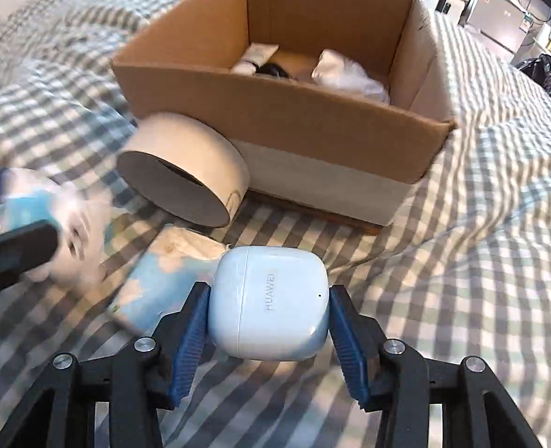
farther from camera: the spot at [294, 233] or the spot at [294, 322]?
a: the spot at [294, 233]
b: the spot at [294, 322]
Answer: a: the spot at [294, 233]
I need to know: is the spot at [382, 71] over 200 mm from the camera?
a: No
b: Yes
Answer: b: Yes
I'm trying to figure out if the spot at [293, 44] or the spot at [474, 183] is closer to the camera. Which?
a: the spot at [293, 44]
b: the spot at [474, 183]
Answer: b: the spot at [474, 183]
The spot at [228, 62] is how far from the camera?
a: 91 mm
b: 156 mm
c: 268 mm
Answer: c: 268 mm
